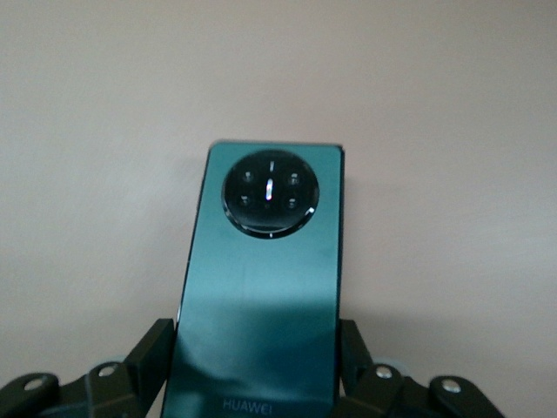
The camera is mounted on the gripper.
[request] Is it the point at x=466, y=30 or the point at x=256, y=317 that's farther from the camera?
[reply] The point at x=466, y=30 is farther.
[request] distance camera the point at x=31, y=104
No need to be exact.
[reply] Approximately 0.22 m.
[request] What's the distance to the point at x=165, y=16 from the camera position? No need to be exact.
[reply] 0.23 m from the camera.
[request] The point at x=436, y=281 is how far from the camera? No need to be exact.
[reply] Around 0.21 m.
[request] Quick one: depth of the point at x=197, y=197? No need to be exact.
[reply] Roughly 0.21 m from the viewpoint.
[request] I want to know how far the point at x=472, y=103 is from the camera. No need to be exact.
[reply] Roughly 0.23 m.
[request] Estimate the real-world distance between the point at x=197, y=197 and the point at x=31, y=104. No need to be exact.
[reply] Looks like 0.12 m.
